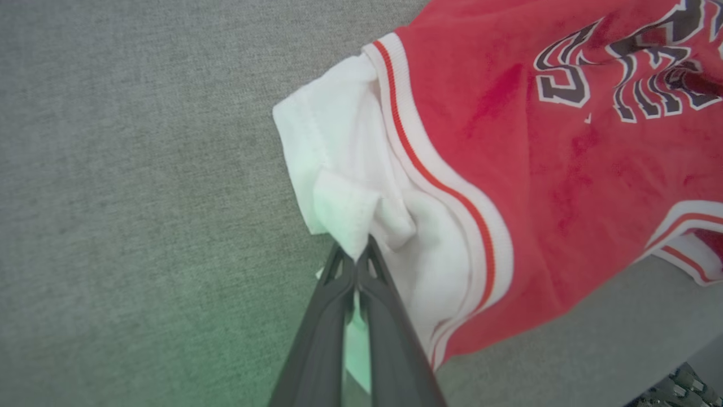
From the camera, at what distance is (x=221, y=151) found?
0.11 metres

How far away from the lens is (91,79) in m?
0.11

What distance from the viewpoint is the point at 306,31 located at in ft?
0.43

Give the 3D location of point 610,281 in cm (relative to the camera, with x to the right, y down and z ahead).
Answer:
(13.7, 4.7, 14.8)

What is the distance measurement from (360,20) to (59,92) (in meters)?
0.14

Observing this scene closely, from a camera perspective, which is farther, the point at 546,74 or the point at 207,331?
the point at 546,74

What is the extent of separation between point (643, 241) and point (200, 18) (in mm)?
254

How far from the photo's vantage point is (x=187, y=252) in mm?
106

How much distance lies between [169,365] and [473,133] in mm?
156

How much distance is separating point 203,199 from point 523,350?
16.3cm

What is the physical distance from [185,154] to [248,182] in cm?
2.7

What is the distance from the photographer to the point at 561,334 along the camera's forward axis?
139 mm

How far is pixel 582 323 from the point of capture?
0.464 ft

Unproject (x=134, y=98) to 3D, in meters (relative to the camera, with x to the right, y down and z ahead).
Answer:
(-0.093, -0.040, 0.110)

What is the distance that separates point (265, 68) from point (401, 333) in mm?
120

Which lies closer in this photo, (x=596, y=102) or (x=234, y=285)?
(x=234, y=285)

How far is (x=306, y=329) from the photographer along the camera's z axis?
63mm

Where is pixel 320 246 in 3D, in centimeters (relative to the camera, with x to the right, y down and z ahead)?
(-1.7, 2.1, 11.7)

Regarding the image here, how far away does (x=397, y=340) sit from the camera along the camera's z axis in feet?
0.20

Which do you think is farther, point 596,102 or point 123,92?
point 596,102

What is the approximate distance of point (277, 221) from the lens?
11.5cm
